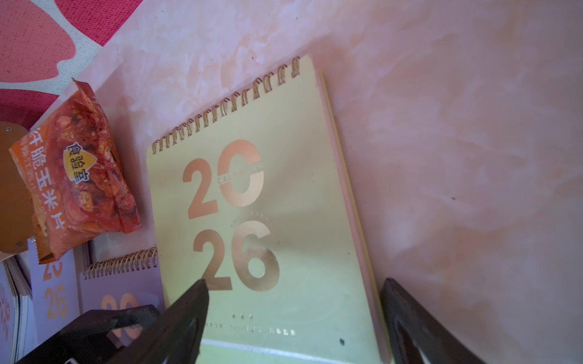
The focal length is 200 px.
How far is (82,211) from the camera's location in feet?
0.536

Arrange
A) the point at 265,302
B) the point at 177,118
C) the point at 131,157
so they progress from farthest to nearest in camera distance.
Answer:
the point at 131,157 > the point at 177,118 > the point at 265,302

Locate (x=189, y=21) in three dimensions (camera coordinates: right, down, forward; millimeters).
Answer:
(-80, -112, 158)

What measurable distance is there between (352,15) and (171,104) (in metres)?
0.145

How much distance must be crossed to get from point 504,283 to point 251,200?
4.49 inches

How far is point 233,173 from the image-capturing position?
120mm

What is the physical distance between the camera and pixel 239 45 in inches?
5.40

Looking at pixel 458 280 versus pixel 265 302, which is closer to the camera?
pixel 458 280

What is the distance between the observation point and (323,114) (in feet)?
0.323

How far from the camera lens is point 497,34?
0.261 ft

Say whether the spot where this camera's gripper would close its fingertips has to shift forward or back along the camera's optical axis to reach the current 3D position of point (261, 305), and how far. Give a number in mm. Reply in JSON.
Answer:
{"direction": "forward", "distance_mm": 19}

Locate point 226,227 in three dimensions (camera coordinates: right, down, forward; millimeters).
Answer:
(-40, 29, 124)

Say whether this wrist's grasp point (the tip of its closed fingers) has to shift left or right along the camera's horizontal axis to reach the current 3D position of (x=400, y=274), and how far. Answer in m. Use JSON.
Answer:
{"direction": "right", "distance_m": 0.050}

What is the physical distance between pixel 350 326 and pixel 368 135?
8.4 cm

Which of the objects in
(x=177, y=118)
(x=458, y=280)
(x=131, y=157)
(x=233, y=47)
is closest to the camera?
(x=458, y=280)

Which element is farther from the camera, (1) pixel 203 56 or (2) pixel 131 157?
(2) pixel 131 157

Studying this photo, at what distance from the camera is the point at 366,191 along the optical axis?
0.102m

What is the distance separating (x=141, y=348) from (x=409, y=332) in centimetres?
9.3

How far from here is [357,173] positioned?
0.104m

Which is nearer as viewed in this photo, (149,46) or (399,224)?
(399,224)

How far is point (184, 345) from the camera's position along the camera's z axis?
83 millimetres

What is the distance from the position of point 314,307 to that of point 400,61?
117mm

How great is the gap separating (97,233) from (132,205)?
3.9cm

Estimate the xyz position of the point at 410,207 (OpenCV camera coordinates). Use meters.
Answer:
(0.054, 0.013, 0.093)

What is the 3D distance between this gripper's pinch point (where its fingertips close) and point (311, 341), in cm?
2.8

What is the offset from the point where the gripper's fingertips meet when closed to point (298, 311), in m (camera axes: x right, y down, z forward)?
(0.002, 0.014, 0.009)

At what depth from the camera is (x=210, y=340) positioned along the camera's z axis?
0.132 meters
